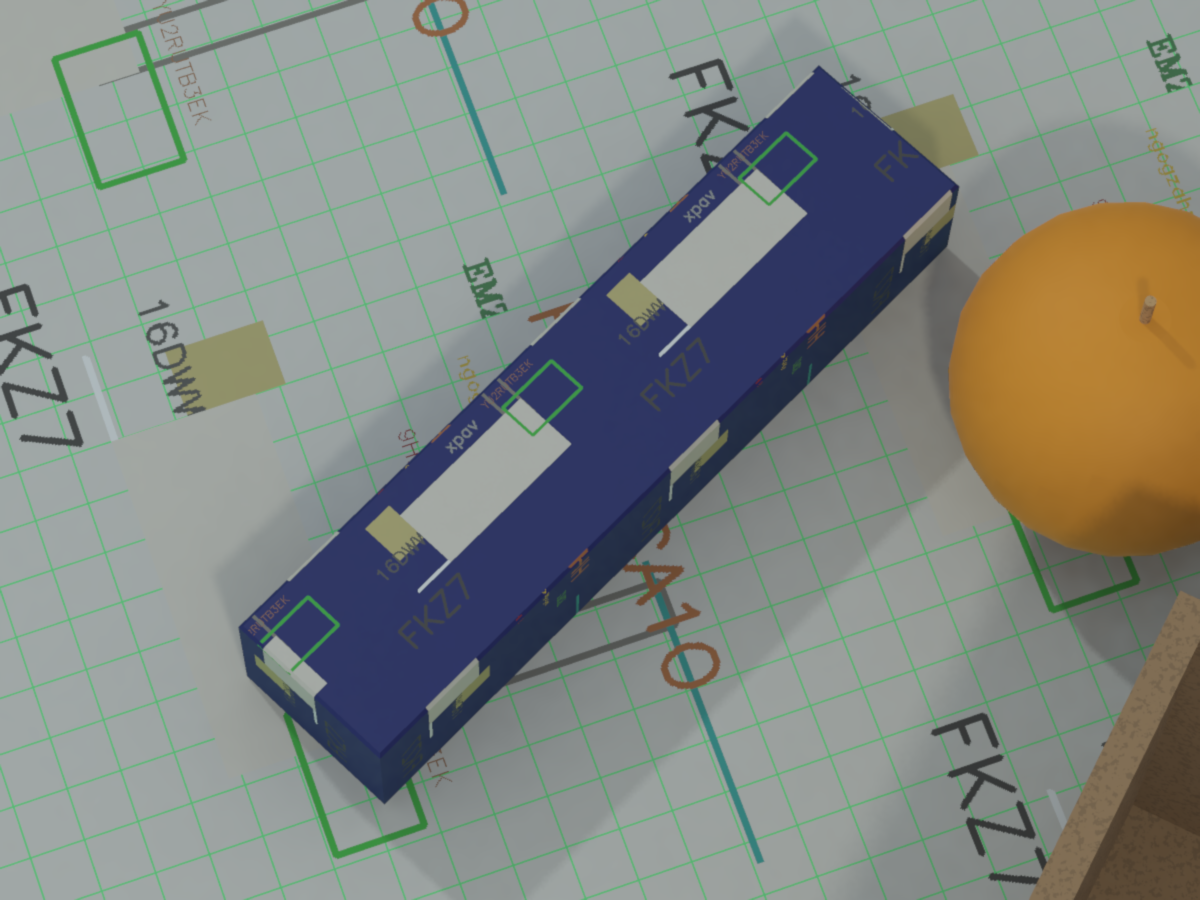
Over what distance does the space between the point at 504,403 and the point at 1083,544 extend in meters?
0.130

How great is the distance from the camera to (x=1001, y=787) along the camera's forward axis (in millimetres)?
1103

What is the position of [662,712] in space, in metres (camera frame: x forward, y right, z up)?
(1.108, 0.014, -0.058)

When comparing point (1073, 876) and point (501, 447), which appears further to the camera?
point (501, 447)

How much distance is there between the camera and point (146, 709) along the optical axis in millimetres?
1106

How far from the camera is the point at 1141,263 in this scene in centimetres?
107.0

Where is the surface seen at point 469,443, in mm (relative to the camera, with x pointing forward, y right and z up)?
(1090, -29, 1)

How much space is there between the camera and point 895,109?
1.159 m

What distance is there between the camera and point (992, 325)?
107.7 centimetres

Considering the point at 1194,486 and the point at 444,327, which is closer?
the point at 1194,486

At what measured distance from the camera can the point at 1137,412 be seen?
3.481ft

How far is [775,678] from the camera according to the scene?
3.645ft

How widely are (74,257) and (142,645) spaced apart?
95mm

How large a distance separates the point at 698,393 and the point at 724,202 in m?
0.046

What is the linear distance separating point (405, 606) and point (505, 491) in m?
0.034

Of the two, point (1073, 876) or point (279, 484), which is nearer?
point (1073, 876)

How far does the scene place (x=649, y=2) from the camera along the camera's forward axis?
3.831 feet
